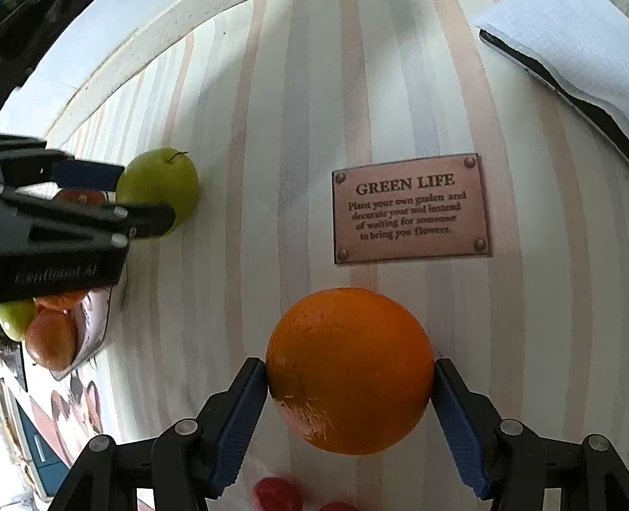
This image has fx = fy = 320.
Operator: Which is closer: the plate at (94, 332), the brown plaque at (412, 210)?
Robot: The brown plaque is nearer.
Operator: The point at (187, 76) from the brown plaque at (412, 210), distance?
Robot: Somewhere around 23.3 cm.
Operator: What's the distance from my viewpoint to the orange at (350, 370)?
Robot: Looks like 9.2 cm.
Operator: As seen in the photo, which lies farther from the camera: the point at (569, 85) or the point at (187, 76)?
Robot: The point at (187, 76), by depth.
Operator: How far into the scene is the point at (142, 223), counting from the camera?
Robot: Roughly 15.3 cm.
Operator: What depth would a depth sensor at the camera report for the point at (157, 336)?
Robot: The point at (157, 336) sits about 21.1 cm away.
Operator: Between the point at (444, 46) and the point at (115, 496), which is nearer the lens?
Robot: The point at (115, 496) is closer.
